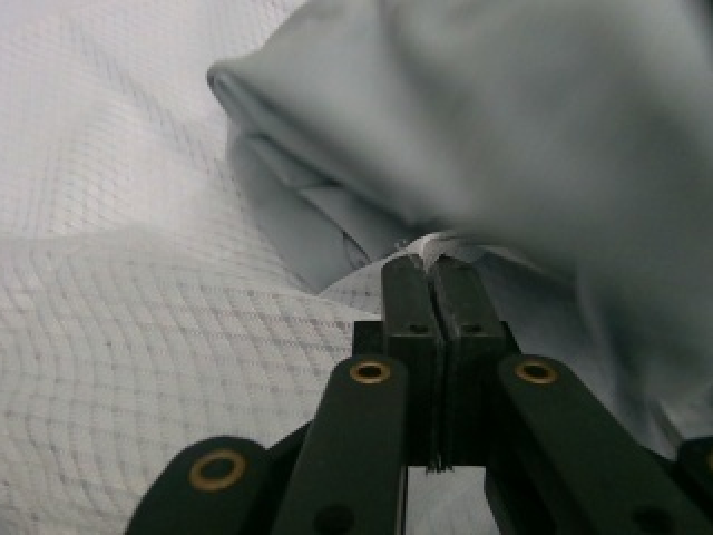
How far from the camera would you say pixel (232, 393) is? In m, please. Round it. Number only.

0.16

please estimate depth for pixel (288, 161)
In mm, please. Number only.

172

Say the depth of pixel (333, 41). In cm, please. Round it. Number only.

15

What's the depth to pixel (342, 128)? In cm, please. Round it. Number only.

14

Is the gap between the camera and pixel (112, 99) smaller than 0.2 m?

no

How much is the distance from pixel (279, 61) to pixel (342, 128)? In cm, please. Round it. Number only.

4

